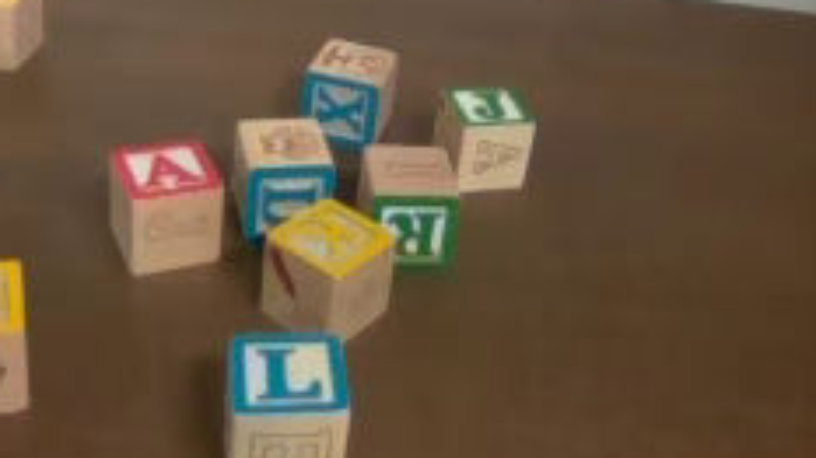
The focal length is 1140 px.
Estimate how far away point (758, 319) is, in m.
0.405
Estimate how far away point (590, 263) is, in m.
0.419
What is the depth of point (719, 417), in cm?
35.6
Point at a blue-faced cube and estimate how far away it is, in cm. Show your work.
Location: (351, 71)
Opposite edges: (307, 85), (389, 104)
Span in pixels = √((389 - 307)² + (104 - 85)²) = 84 px
Actual span ≈ 3.3 cm
Depth = focal length · actual span / span in pixels = 1140 · 3.3 / 84 = 44.8 cm
